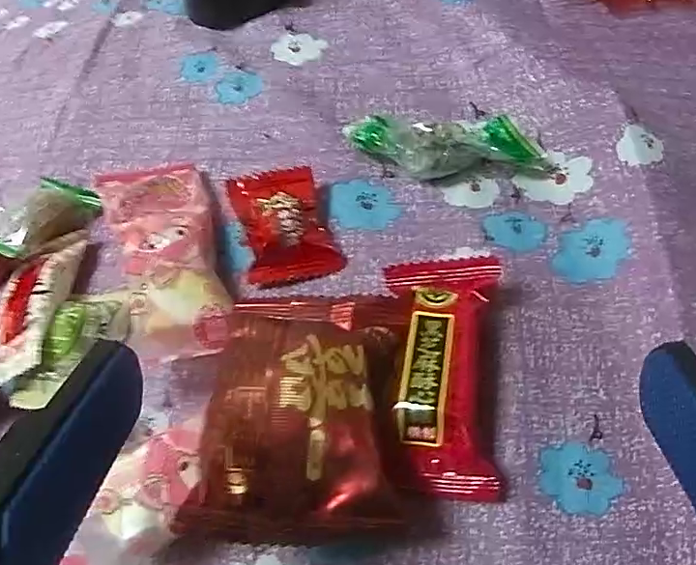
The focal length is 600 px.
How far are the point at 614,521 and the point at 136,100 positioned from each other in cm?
26.0

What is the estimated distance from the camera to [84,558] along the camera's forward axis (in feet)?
0.457

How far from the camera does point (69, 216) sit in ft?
0.718

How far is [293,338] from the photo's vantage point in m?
0.153

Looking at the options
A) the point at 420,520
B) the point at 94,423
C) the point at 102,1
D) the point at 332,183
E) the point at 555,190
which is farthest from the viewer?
the point at 102,1

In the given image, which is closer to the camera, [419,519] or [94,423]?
[94,423]

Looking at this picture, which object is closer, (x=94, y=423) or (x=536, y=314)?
(x=94, y=423)

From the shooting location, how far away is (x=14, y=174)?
0.253m

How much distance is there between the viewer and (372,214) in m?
0.203

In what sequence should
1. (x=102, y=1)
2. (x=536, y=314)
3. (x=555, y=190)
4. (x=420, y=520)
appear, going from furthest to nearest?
1. (x=102, y=1)
2. (x=555, y=190)
3. (x=536, y=314)
4. (x=420, y=520)

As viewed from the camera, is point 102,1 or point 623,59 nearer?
point 623,59

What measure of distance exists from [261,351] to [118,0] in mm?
295

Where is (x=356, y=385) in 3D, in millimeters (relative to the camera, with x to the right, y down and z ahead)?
(2, 25, 141)

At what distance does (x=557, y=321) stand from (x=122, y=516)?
132 millimetres

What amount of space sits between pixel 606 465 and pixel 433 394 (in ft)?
0.167

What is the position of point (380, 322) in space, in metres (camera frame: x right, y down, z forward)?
(0.009, 0.011, 0.161)

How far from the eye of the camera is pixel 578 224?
0.185m

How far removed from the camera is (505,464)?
0.484 ft

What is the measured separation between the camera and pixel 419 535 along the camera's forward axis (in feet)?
0.469

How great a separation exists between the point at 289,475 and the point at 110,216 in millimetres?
120

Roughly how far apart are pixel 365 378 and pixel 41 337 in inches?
4.04

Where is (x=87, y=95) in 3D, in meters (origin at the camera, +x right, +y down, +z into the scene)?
(-0.137, -0.091, 0.275)

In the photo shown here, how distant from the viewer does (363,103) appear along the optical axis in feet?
0.775
